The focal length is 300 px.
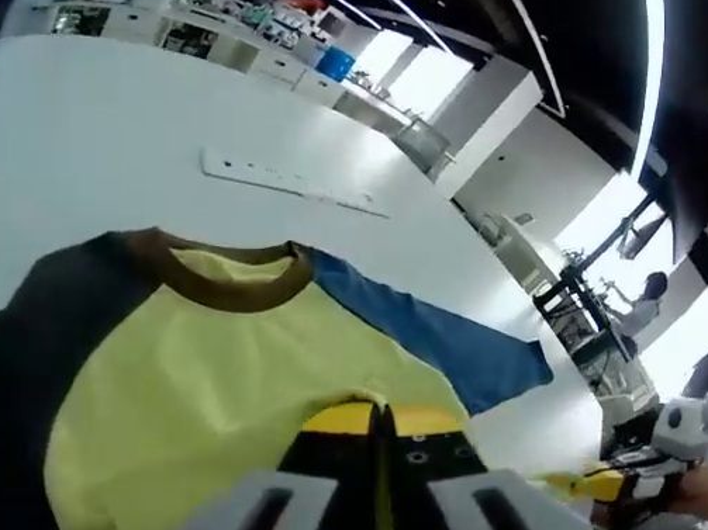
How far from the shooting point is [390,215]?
478 mm

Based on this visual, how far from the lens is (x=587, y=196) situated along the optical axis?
3.65m

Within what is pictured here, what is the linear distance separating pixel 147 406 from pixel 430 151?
3051mm

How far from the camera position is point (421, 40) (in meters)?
5.14

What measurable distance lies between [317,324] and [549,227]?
201.76 inches

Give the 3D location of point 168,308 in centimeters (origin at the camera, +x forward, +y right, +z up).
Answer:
(15.2, -11.3, -2.5)

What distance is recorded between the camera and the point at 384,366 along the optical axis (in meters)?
0.22

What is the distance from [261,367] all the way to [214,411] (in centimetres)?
4.3

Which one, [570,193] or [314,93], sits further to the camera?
[570,193]

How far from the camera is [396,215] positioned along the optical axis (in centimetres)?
49.6

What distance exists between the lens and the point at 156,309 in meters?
0.15

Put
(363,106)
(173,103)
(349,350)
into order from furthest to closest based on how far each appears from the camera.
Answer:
(363,106), (173,103), (349,350)

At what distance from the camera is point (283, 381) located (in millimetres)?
166

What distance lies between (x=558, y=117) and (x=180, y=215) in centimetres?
587.6

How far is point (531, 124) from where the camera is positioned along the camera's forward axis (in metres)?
4.25

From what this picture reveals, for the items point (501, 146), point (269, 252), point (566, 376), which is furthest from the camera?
point (501, 146)

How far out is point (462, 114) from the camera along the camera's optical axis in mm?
4009

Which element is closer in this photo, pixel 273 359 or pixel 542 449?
pixel 273 359

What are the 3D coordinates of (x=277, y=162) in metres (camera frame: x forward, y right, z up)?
(0.382, -0.106, 0.141)

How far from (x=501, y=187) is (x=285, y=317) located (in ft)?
17.64

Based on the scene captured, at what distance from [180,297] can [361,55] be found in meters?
7.63

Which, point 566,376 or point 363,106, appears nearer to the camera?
point 566,376

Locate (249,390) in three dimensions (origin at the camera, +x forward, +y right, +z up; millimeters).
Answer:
(150, -60, -69)
